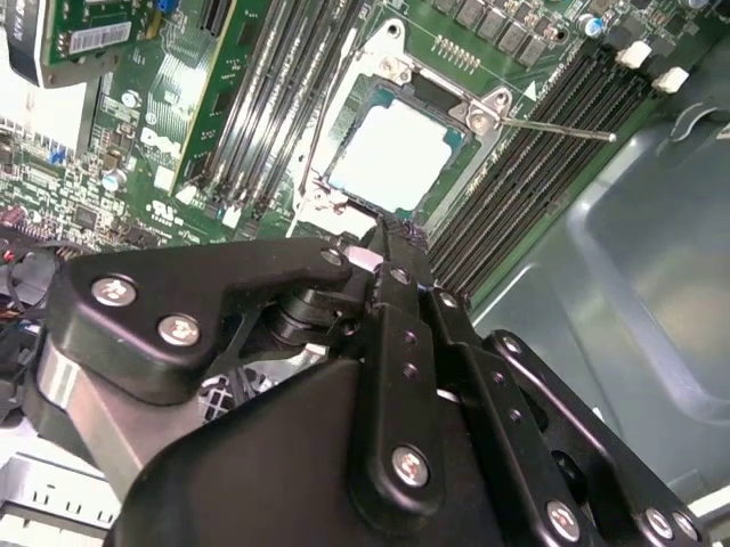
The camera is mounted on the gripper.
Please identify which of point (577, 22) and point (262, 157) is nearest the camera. point (577, 22)
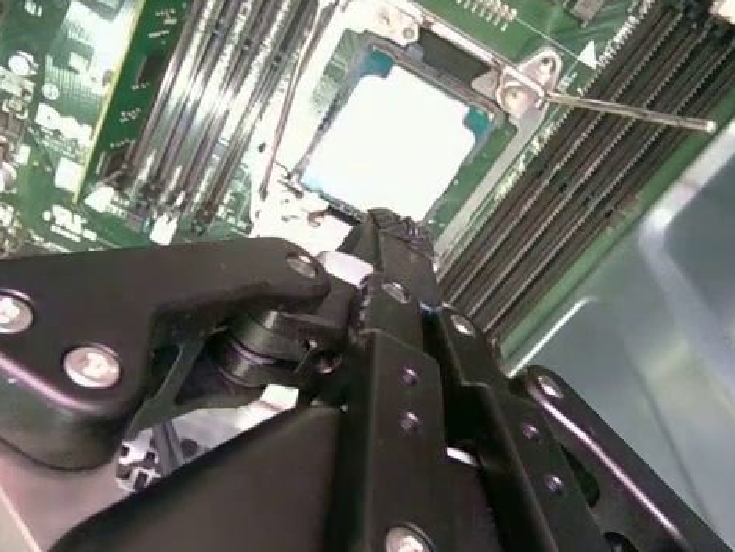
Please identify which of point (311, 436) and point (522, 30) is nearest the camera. point (311, 436)
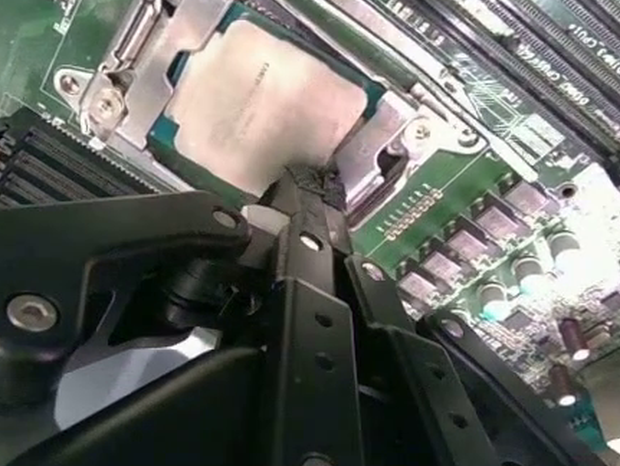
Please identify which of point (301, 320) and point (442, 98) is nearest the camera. point (301, 320)
